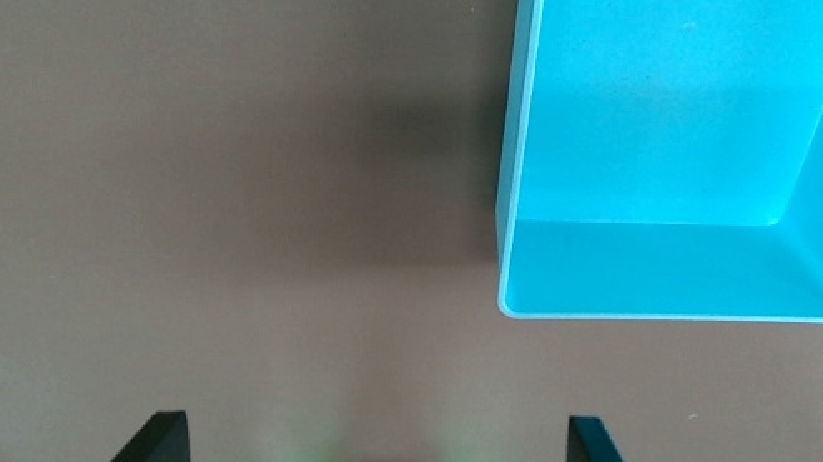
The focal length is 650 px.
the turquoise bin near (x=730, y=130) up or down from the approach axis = up
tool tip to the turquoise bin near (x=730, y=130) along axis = 29.3 cm
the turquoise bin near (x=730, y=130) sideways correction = 22.7 cm to the right
